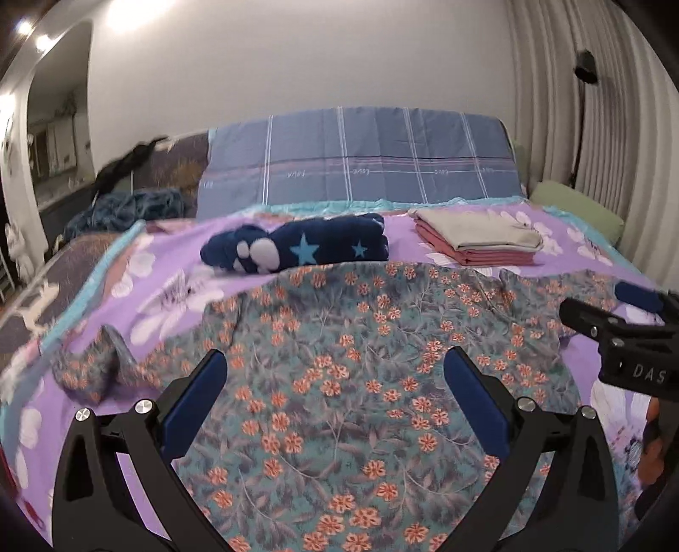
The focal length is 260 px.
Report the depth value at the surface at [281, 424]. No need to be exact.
0.22m, roughly.
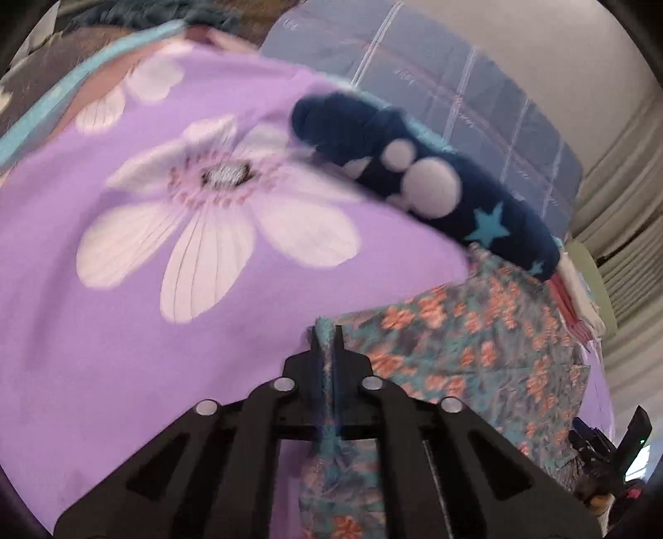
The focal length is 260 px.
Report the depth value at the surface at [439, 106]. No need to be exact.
0.60m, roughly.
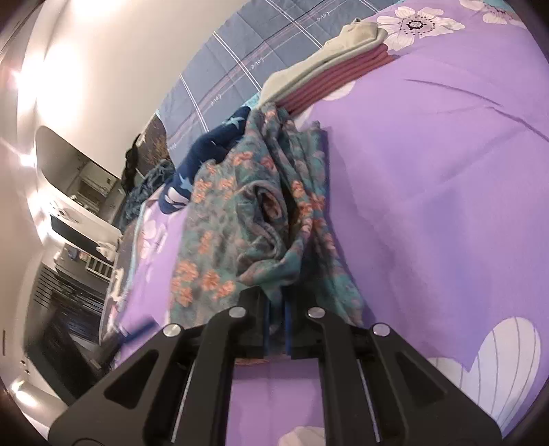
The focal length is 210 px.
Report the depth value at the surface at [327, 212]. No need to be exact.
0.15m, roughly.
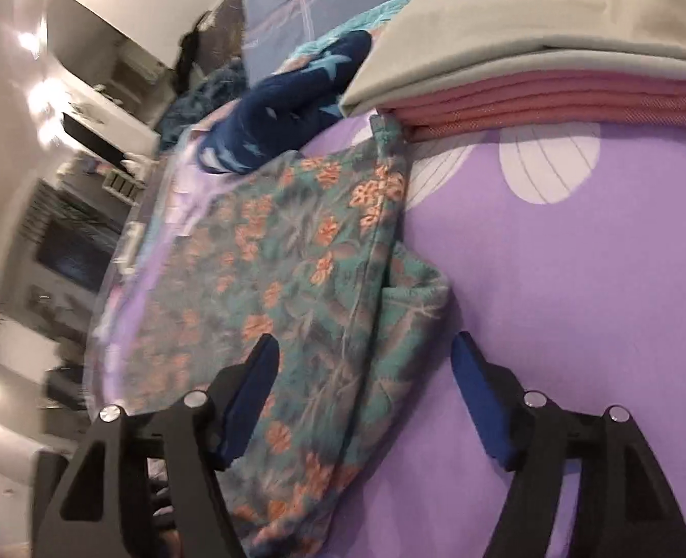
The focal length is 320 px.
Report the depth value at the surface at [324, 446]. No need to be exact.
0.12m, roughly.
